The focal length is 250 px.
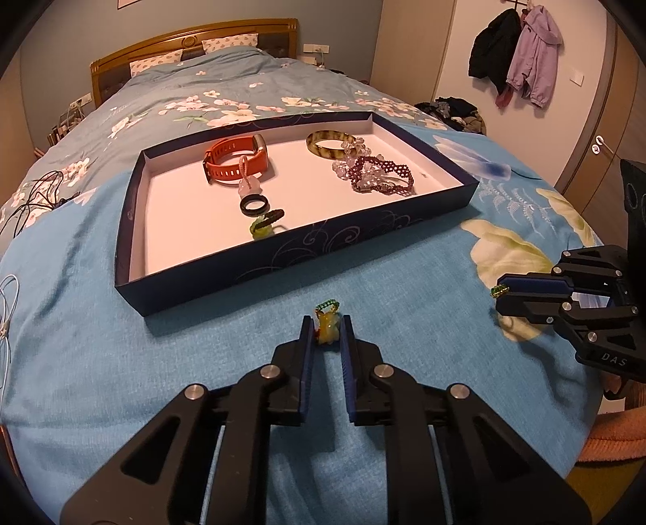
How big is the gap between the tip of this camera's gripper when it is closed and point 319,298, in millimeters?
18

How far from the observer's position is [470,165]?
298 millimetres

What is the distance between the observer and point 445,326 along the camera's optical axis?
138mm

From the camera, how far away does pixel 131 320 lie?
0.114m

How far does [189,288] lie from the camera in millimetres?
123

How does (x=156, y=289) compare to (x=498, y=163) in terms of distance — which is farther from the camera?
(x=498, y=163)

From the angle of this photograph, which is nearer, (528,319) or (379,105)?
(528,319)

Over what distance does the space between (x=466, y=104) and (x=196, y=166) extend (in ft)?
5.847

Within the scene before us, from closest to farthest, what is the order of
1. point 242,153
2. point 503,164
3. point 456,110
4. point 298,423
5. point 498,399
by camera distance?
point 298,423, point 498,399, point 242,153, point 503,164, point 456,110

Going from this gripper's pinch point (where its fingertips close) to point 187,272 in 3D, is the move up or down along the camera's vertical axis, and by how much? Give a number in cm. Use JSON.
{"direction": "up", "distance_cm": 2.8}

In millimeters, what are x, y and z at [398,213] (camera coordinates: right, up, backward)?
(51, 34, -169)

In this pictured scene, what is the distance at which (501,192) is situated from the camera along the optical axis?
10.50 inches

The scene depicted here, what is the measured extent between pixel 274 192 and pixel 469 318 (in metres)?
0.179

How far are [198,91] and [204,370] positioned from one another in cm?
95.6

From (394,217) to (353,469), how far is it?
0.156 m

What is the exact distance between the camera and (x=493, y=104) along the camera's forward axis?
3.704 feet

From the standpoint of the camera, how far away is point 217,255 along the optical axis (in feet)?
0.382

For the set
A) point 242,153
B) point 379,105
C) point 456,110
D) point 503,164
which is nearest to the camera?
point 242,153

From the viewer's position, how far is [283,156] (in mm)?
242

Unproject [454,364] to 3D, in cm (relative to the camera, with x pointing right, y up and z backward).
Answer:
(7.5, -6.0, -12.1)

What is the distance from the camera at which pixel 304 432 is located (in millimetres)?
94

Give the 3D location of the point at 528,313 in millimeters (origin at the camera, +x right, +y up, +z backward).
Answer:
(125, -32, -113)

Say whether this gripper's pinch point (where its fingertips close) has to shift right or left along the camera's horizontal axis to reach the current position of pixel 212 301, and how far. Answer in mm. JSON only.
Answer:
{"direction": "left", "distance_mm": 65}

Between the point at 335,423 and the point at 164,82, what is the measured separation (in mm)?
1602

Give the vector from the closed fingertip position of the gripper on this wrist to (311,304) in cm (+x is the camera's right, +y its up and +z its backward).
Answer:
(-0.8, 1.0, -0.9)

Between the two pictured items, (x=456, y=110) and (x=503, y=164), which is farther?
(x=456, y=110)

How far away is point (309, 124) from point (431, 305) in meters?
0.246
